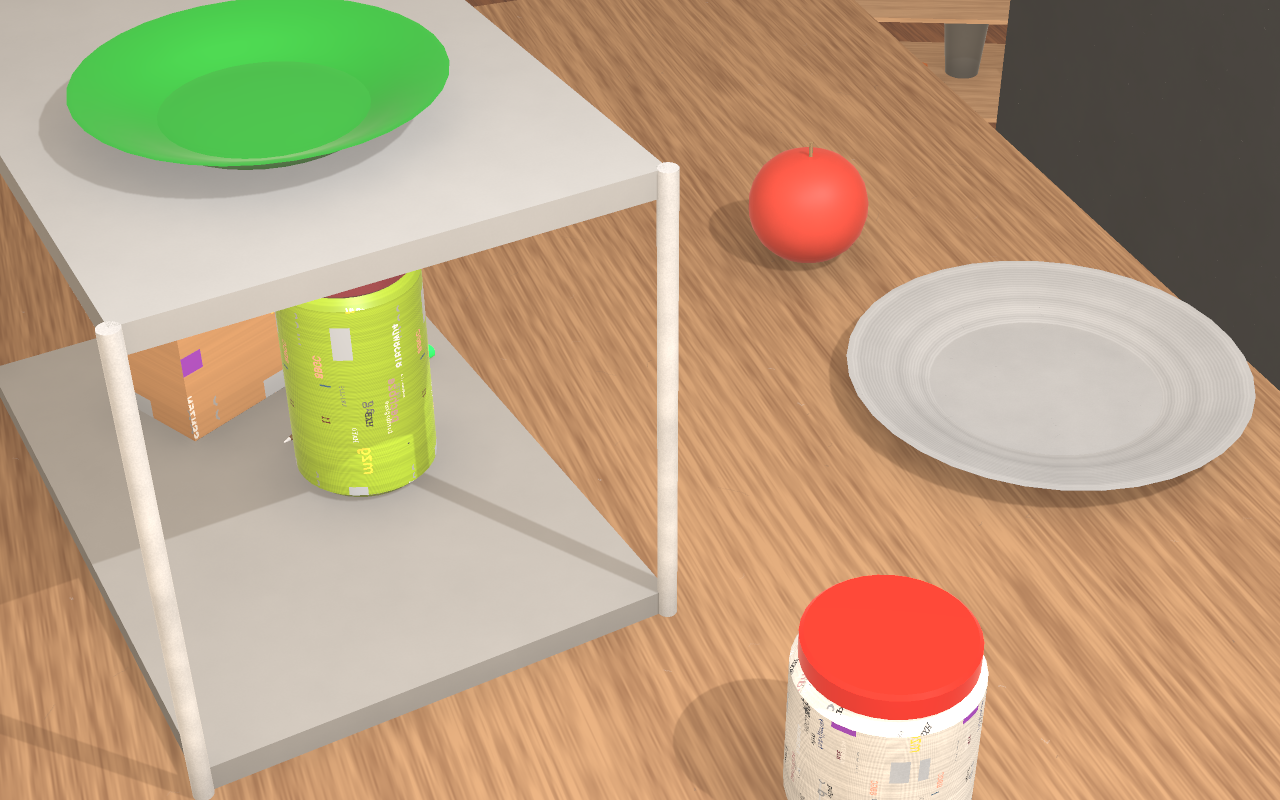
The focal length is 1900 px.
- farther from viewpoint the spot at (x=888, y=695) vs the plate at (x=1051, y=375): the plate at (x=1051, y=375)
- the jar at (x=360, y=387) observed depth: 100.5 cm
- deeper of the spot at (x=431, y=332) and the spot at (x=364, y=421): the spot at (x=431, y=332)
- lens-to-spot at (x=1161, y=772) distance: 90.4 cm
- the spot at (x=994, y=325) z-depth: 120.9 cm
- distance the spot at (x=888, y=695) to the jar at (x=360, y=387): 34.8 cm
- the spot at (x=57, y=458) distance to camera: 108.6 cm
- sensor-to-spot at (x=959, y=379) distance: 116.1 cm
